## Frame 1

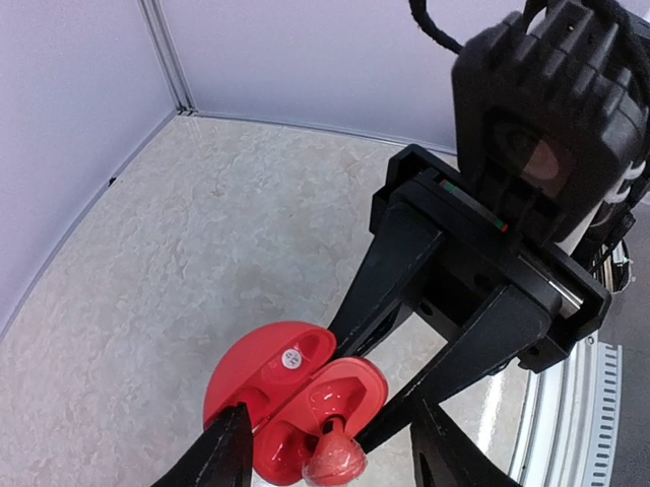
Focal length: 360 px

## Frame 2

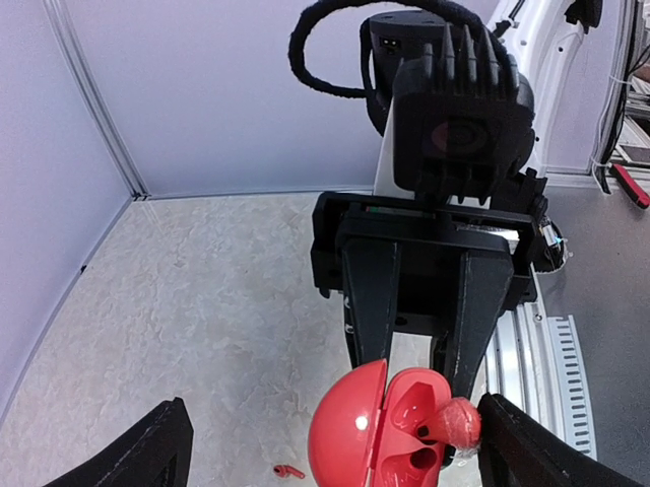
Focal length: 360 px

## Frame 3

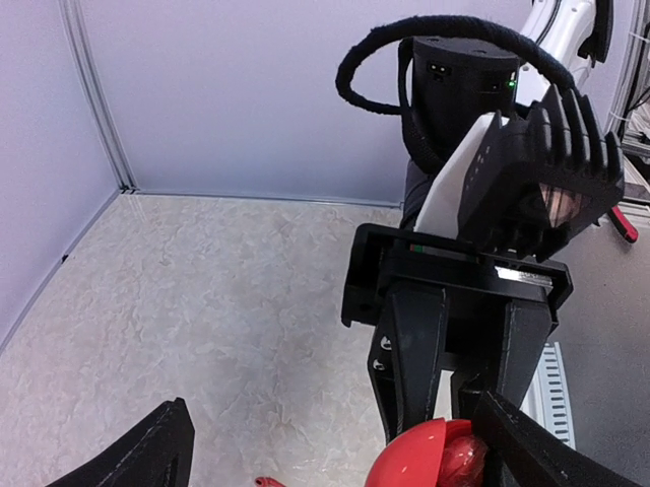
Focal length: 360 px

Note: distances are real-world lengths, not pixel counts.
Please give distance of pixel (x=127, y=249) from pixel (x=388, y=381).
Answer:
57.3 cm or so.
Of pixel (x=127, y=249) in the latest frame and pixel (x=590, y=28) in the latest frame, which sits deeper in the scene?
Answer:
Pixel (x=127, y=249) in the latest frame is deeper.
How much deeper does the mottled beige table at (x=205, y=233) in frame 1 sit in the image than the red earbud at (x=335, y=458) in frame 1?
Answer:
It's 40.2 cm farther away.
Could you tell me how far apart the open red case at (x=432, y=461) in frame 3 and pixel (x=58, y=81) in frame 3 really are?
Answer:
~79.6 cm
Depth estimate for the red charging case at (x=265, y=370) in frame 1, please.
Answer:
Maybe 9.0 cm.
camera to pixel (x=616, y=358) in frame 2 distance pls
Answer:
Looks like 32.9 cm.
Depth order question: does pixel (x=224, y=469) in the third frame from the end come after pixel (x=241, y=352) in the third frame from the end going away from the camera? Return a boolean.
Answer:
false
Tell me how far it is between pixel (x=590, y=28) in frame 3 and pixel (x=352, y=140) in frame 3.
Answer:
About 44.3 cm, straight-line.
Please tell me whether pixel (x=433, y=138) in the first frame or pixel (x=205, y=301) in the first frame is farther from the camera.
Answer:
My answer is pixel (x=433, y=138) in the first frame.
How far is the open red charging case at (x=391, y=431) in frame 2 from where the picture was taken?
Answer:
9.2 cm or so.
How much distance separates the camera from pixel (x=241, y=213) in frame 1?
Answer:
Roughly 49.7 cm from the viewpoint.
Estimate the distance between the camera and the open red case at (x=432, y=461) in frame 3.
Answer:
Estimated at 7.7 cm.
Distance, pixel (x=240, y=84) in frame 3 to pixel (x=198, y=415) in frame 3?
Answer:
I'd say 53.1 cm.
